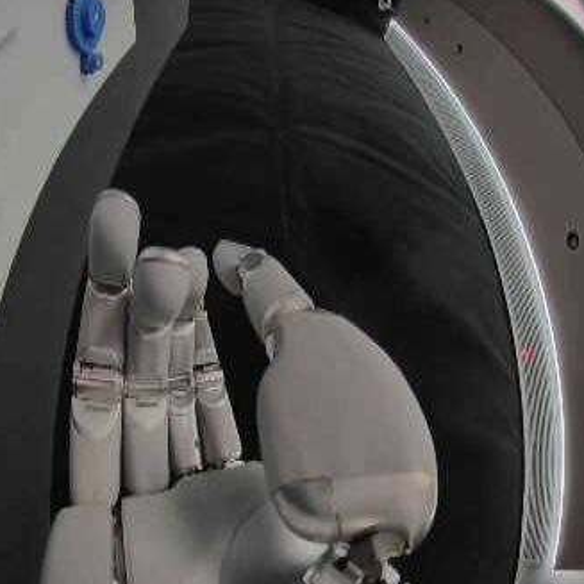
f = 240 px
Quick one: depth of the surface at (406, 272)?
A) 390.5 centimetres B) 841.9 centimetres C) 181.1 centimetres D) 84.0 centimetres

D

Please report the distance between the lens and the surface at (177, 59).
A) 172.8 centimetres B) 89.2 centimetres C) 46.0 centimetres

B

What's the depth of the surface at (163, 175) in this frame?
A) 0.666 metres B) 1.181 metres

A

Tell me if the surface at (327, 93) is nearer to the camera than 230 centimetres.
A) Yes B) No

A

